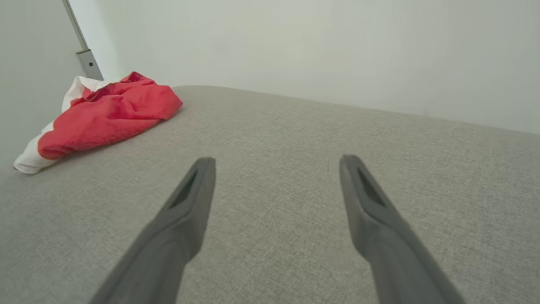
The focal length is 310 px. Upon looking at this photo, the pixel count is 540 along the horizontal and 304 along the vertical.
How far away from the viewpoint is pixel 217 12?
2.240 ft

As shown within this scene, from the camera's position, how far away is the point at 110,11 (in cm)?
96.4

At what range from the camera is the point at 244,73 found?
712 millimetres

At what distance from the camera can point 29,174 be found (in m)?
0.355

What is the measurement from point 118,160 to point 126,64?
0.829 metres

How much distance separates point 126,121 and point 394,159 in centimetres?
30.5

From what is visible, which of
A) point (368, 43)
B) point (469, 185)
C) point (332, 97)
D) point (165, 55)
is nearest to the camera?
point (469, 185)

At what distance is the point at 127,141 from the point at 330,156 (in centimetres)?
24.2

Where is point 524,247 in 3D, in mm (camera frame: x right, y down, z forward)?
(138, 52, 157)

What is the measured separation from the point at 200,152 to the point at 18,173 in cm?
22.7

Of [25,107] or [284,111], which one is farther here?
[25,107]

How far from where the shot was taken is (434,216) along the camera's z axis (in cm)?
18.8

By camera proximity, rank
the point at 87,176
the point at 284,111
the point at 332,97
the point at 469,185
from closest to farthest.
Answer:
the point at 469,185, the point at 87,176, the point at 284,111, the point at 332,97

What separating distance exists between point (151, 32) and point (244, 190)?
2.568 feet

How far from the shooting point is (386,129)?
307mm

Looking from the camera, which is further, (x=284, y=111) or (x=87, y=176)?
(x=284, y=111)

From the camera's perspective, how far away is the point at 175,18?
0.782 m

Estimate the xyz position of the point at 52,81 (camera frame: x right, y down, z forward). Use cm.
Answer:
(-64.8, -21.1, 96.1)

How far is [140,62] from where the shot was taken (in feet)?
3.231

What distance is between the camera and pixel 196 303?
6.71 inches

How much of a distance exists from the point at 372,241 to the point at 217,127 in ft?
0.995

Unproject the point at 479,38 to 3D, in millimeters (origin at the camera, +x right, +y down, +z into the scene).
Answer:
(279, -151, 395)

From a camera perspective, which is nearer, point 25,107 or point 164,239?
point 164,239
